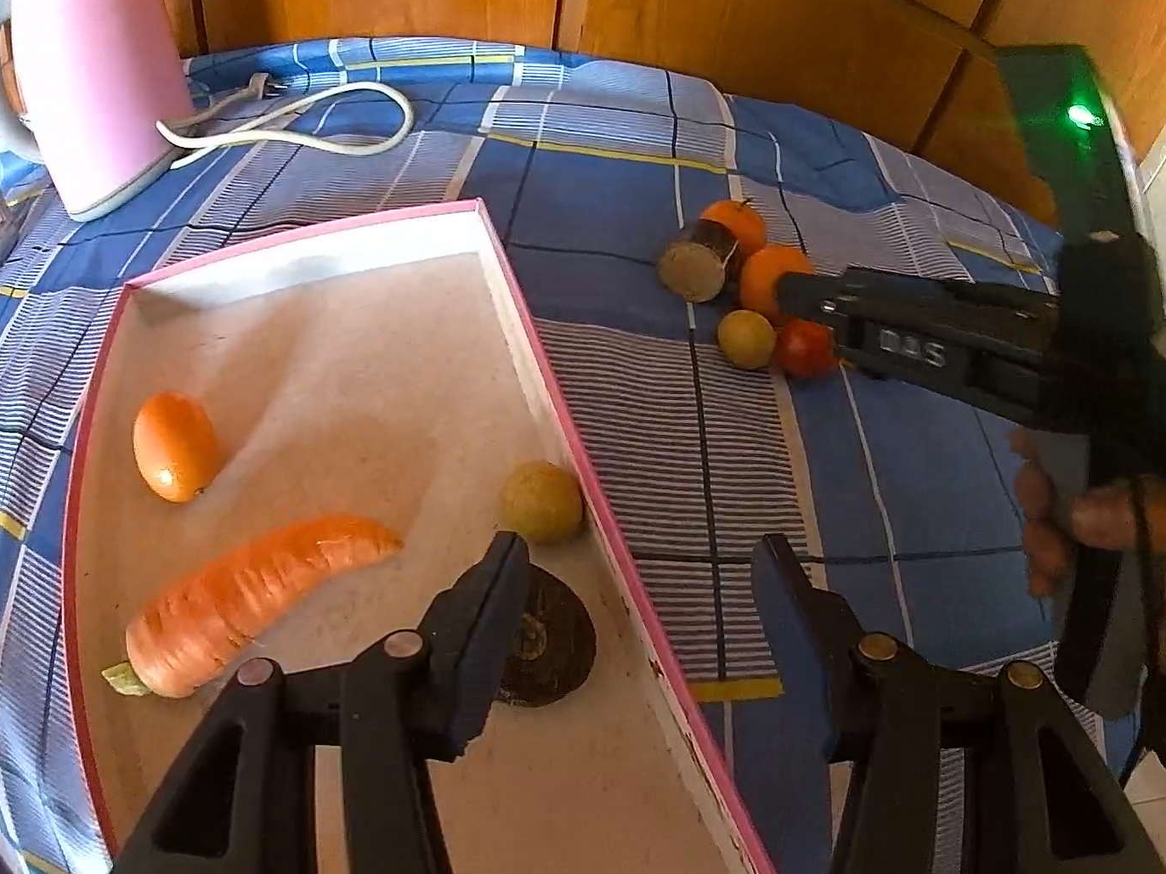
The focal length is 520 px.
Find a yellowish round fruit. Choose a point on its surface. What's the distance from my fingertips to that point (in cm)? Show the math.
Where the fingertips would meet: pixel (637, 541), depth ~ 13.1 cm
Yellowish round fruit: pixel (543, 503), depth ~ 15.3 cm
Ahead = object depth - fingertip depth = 15.3 - 13.1 = 2.2 cm
Right of the fingertips ~ -2.8 cm
Down from the fingertips ~ -0.6 cm
Straight-line distance = sqrt(ahead**2 + right**2 + down**2) = sqrt(2.2**2 + (-2.8)**2 + (-0.6)**2) = 3.6 cm
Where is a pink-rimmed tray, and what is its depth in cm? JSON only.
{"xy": [430, 380], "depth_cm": 19.3}
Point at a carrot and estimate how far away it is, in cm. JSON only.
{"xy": [248, 600], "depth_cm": 11.0}
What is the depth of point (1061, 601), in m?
0.12
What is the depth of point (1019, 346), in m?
0.10
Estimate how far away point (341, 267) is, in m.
0.21
